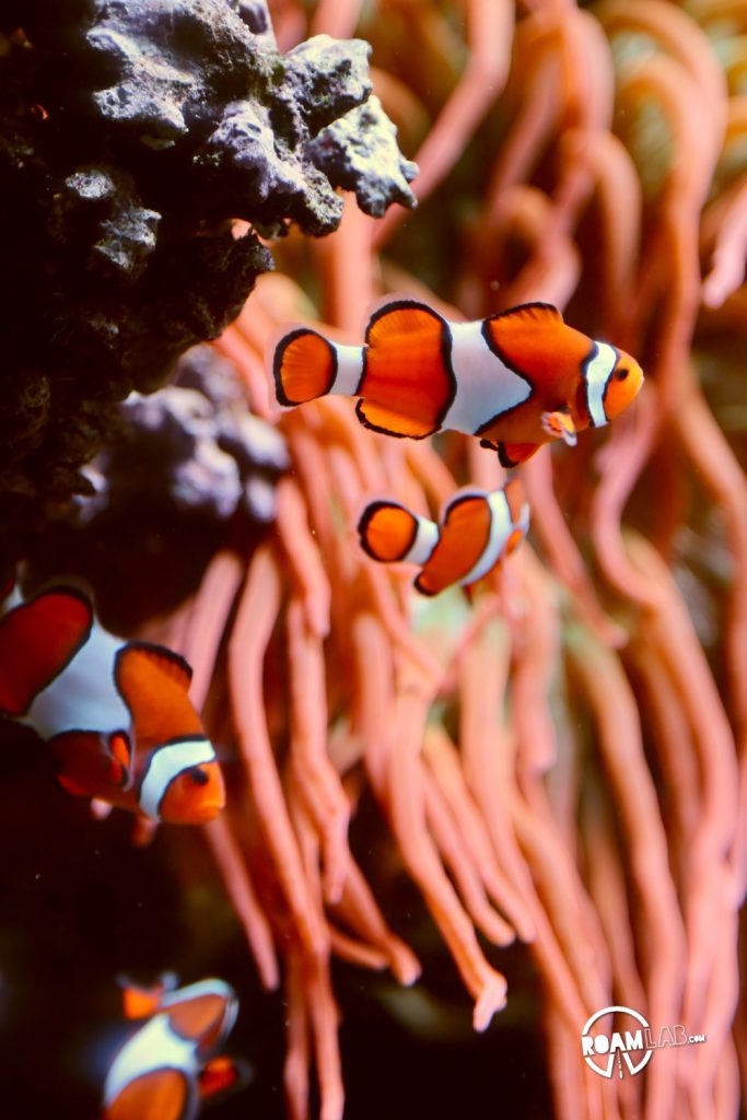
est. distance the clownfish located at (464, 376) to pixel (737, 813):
17.6 cm
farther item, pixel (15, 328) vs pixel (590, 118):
Pixel (590, 118)
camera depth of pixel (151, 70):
25.9 cm
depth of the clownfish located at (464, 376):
28.2 cm
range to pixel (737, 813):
38.4 cm
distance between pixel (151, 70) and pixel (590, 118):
19.4 cm
